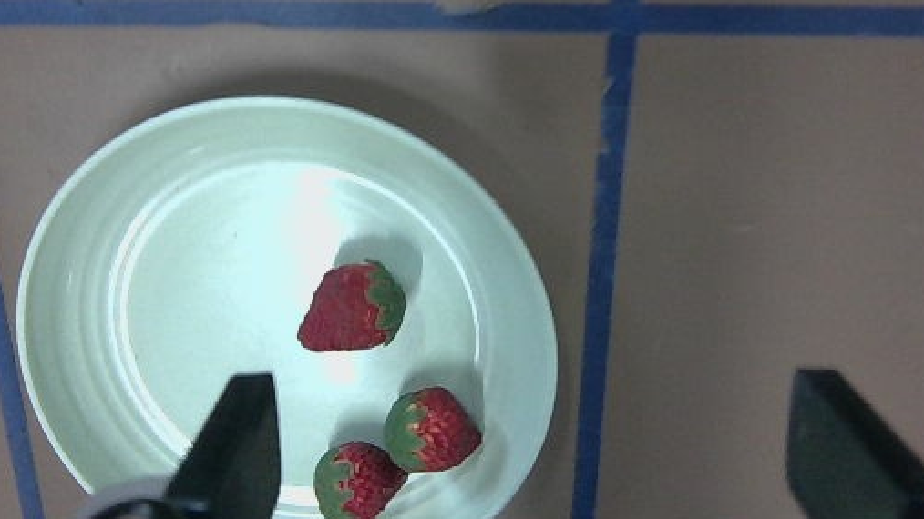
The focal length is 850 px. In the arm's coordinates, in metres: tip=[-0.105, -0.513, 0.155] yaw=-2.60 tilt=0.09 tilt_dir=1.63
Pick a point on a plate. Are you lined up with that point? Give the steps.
Plate: pixel (183, 252)
Spot straight below the gripper: (529, 173)
Offset right in the picture ≈ -0.128 m
Offset up in the picture ≈ -0.028 m
Picture right, in the arm's axes = (cos(yaw), sin(yaw)) = (cos(-2.60), sin(-2.60)) = (-0.857, -0.516)
Picture up, in the arm's axes = (-sin(yaw), cos(yaw)) = (0.516, -0.857)
Move = offset right × picture right + offset up × picture up = -0.128 × (-0.857, -0.516) + (-0.028) × (0.516, -0.857) = (0.095, 0.090) m
Goal = tip + move = (-0.105, -0.513) + (0.095, 0.090) = (-0.010, -0.423) m
Distance to move = √(0.095² + 0.090²) = 0.131 m
Lined up (within 0.02 m)? 0.131 ≥ 0.02, so no
